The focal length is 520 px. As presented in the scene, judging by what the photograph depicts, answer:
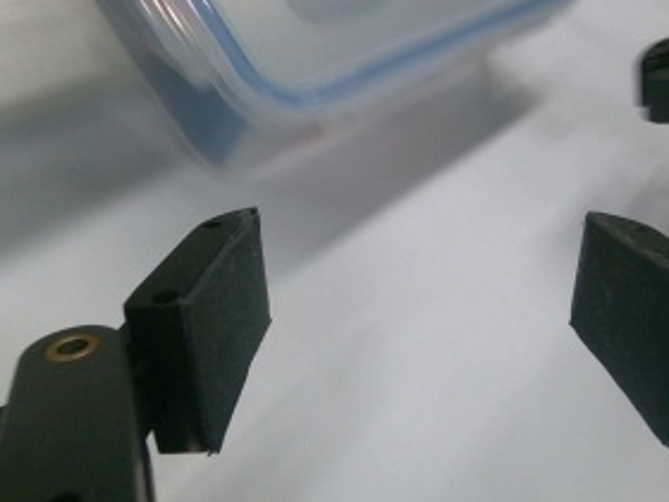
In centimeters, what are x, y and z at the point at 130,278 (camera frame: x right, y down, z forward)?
(-6.5, 0.9, 17.3)

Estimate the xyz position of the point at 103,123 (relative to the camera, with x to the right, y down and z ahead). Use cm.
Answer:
(-8.5, -4.8, 20.3)

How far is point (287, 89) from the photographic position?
141 millimetres

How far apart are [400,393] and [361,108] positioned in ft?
0.30

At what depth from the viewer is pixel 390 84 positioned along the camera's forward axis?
0.534ft

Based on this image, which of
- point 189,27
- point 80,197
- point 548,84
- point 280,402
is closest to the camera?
point 189,27

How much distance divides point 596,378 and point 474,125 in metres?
0.13

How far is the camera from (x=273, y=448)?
0.15m

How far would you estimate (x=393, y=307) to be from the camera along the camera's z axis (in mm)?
188

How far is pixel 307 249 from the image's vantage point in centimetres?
19.4

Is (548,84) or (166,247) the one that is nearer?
(166,247)

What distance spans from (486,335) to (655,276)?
11.5 centimetres

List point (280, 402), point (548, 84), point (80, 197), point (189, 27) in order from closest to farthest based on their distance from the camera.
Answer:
point (189, 27) < point (280, 402) < point (80, 197) < point (548, 84)

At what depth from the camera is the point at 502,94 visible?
27.2cm

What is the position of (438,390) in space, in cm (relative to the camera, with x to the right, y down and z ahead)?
(3.6, 4.8, 17.5)

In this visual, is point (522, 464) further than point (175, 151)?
No

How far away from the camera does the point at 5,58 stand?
7.70 inches

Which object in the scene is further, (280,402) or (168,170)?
(168,170)

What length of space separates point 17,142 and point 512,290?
189mm

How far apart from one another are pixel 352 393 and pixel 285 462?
0.03 metres

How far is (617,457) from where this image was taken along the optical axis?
175 millimetres

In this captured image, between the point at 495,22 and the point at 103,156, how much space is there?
154 mm

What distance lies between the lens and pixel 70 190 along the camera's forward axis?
185 millimetres
